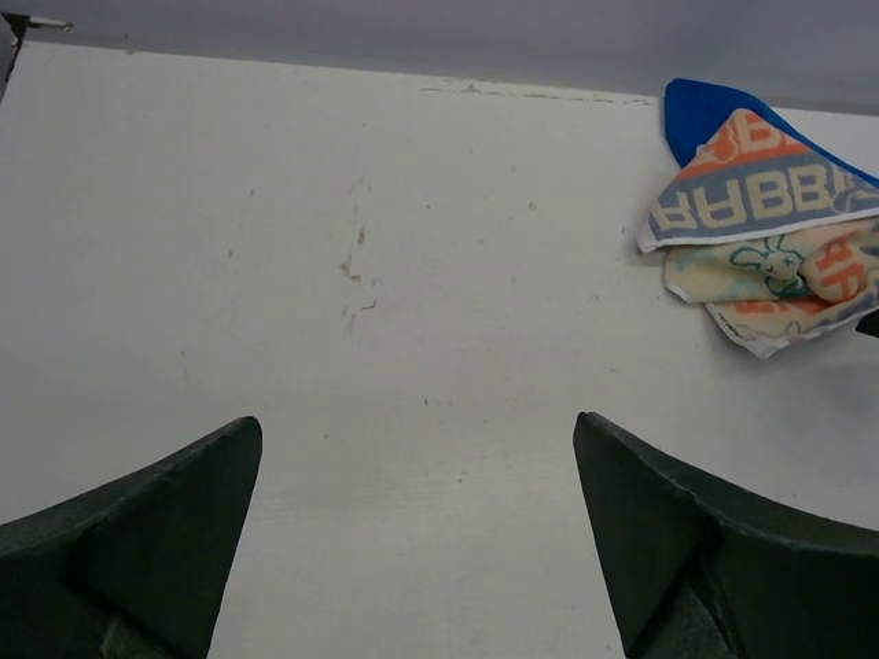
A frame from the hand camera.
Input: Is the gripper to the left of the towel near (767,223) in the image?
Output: Yes
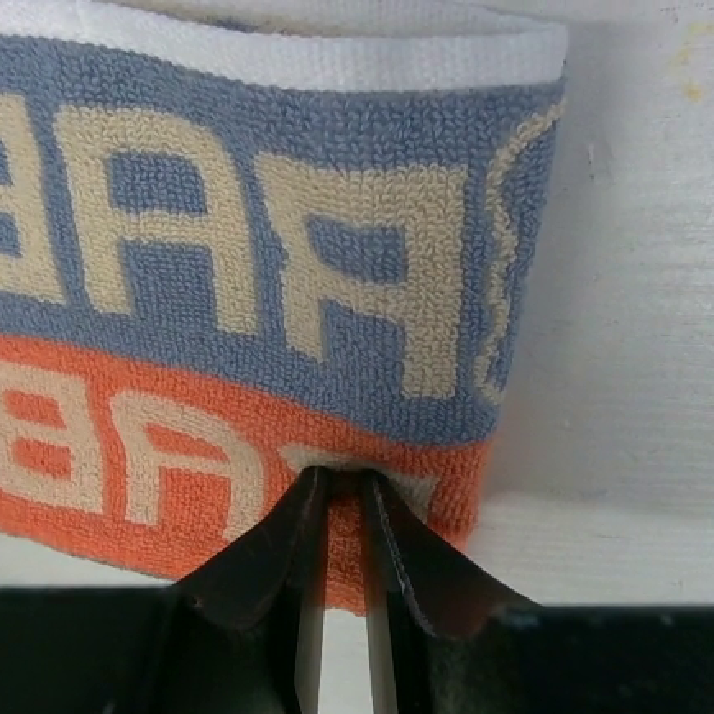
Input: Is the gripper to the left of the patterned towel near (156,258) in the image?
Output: No
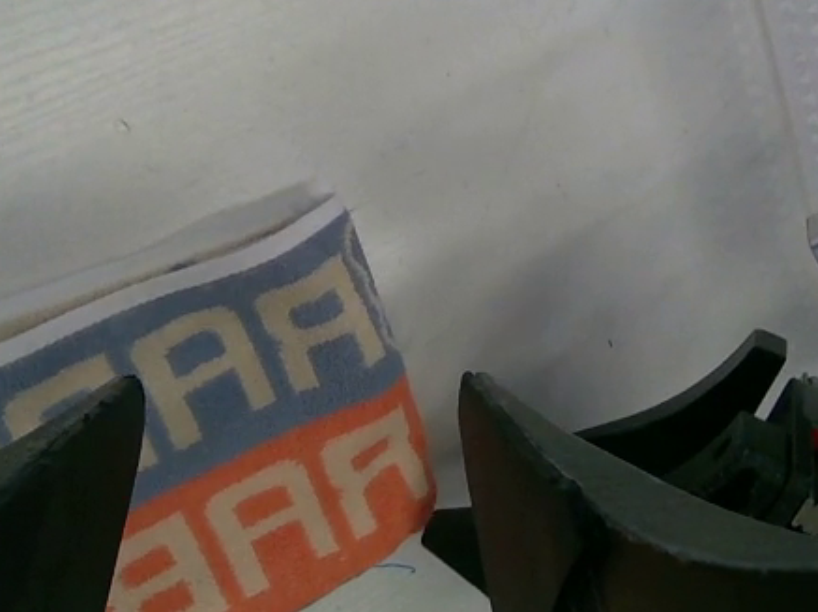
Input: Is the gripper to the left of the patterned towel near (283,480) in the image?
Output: No
